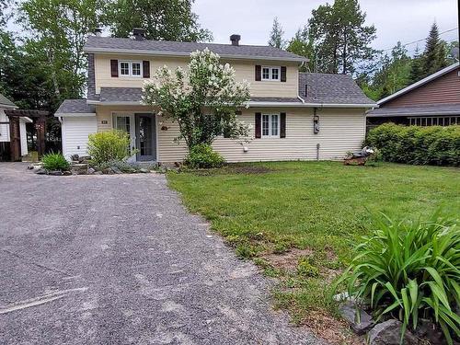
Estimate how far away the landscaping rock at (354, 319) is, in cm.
259.0
